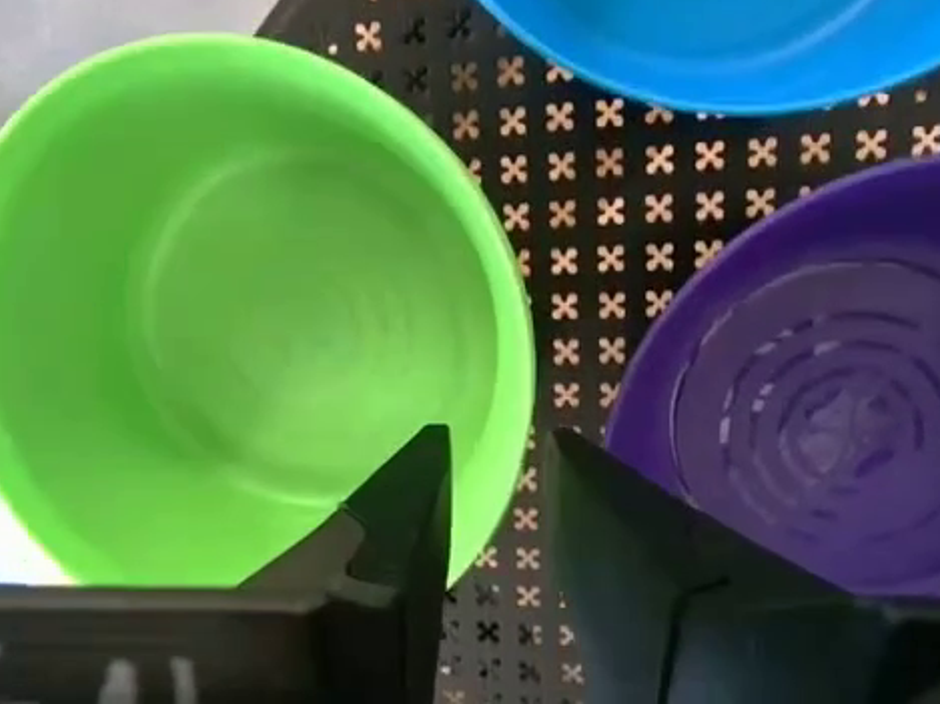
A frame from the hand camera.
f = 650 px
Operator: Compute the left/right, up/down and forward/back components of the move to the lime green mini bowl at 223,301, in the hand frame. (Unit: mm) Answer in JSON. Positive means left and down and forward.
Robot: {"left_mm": 69, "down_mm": -10, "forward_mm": 64}
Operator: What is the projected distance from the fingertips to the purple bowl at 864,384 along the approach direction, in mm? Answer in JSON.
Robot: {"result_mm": 50}
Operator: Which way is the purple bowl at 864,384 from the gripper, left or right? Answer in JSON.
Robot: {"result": "right"}
